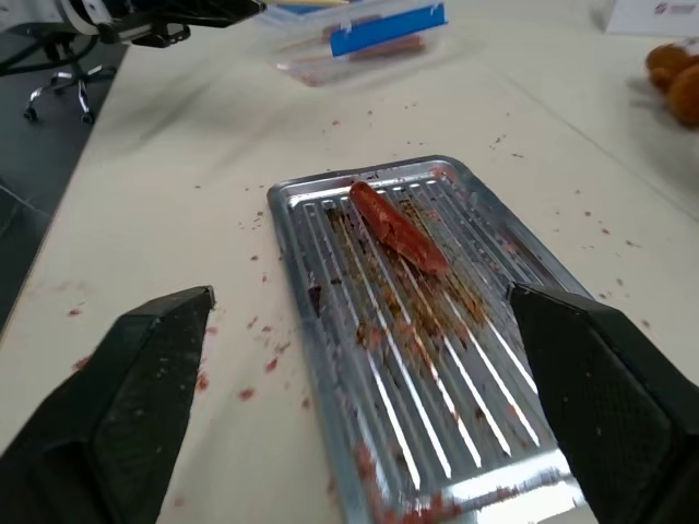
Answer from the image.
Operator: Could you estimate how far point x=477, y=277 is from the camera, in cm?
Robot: Maybe 23.2 cm.
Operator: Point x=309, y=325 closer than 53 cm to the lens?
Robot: yes
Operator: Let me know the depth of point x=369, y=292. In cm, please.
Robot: Maybe 22.7 cm.
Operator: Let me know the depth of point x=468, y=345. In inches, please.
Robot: 7.9 in, roughly.
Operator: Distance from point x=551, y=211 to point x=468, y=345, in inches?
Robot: Roughly 5.0 in in a straight line.
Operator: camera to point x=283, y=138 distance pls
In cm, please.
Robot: It's 35.7 cm away.
